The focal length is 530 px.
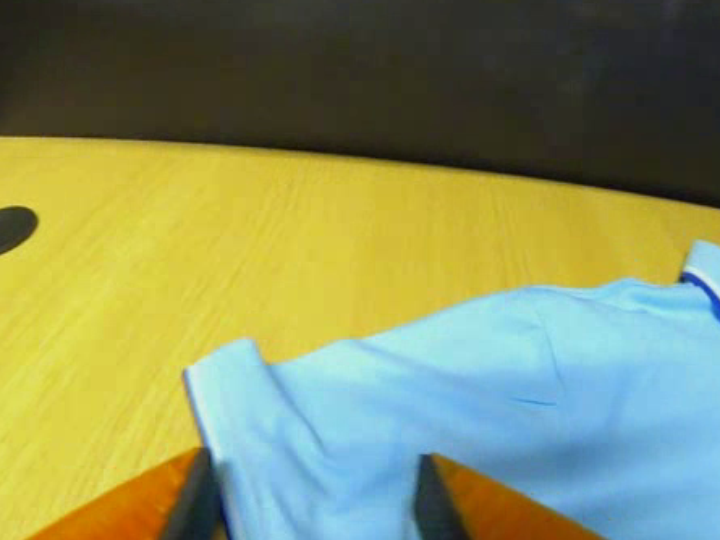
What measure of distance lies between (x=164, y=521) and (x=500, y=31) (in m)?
0.267

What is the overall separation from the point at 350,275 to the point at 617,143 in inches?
7.33

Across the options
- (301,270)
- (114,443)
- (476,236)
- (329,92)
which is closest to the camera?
(114,443)

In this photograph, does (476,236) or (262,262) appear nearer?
(262,262)

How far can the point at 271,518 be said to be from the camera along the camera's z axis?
127 mm

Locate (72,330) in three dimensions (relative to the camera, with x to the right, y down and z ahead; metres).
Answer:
(-0.110, 0.027, 0.175)

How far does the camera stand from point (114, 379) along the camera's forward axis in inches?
6.36

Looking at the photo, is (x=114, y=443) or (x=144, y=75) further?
(x=144, y=75)

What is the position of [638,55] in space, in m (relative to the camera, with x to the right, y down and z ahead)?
(0.152, -0.128, 0.226)

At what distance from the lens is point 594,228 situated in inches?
10.04

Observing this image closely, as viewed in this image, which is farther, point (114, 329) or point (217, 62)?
point (217, 62)

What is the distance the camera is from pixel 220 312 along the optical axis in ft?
0.627

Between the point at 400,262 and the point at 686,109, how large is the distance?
0.663 ft

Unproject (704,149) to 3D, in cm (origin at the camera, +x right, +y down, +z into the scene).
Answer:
(21.5, -8.2, 26.0)

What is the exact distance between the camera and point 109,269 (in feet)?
0.668

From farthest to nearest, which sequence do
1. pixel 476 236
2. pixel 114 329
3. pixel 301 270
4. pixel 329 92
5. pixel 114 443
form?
1. pixel 329 92
2. pixel 476 236
3. pixel 301 270
4. pixel 114 329
5. pixel 114 443

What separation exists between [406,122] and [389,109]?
1.3 cm

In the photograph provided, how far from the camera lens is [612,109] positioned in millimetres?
253

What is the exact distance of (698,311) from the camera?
203 millimetres

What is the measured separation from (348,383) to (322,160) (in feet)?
0.557

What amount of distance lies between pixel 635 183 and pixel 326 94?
19.7 cm

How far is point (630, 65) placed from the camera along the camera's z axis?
232 millimetres

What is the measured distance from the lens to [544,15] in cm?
21.9
